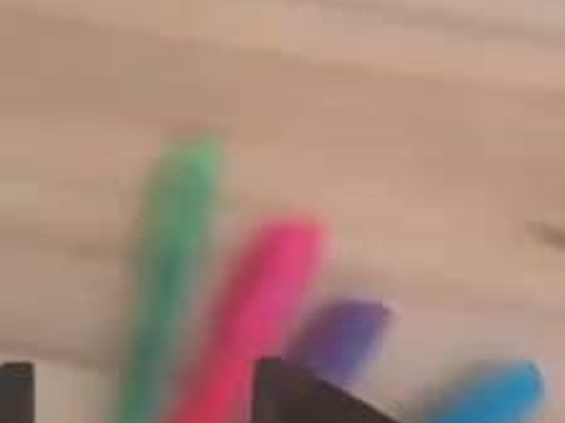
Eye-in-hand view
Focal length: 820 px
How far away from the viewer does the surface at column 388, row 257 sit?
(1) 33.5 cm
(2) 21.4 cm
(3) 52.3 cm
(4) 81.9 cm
(2) 21.4 cm
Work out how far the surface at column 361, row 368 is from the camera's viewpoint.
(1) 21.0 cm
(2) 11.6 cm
(1) 21.0 cm
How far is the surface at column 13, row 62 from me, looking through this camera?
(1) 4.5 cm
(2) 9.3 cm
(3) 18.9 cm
(3) 18.9 cm
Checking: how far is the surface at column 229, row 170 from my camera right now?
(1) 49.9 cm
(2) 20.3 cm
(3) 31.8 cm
(2) 20.3 cm
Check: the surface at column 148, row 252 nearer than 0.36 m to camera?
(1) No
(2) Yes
(2) Yes
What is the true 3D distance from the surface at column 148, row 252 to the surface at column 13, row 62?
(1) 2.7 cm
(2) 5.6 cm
(2) 5.6 cm
